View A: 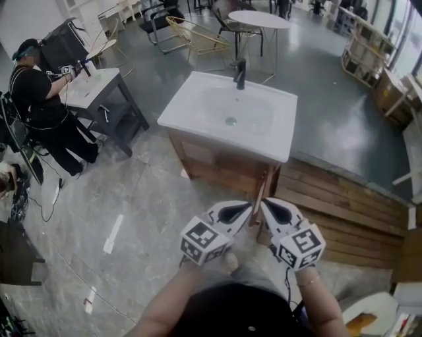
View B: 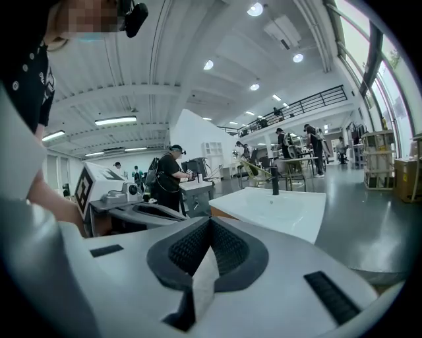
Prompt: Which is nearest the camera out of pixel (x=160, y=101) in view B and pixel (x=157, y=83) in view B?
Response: Closer: pixel (x=157, y=83) in view B

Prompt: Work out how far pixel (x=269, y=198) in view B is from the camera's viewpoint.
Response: 0.55m.

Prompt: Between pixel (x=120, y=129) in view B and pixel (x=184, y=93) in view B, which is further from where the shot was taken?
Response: My answer is pixel (x=120, y=129) in view B.

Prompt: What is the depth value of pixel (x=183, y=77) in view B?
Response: About 1.53m.

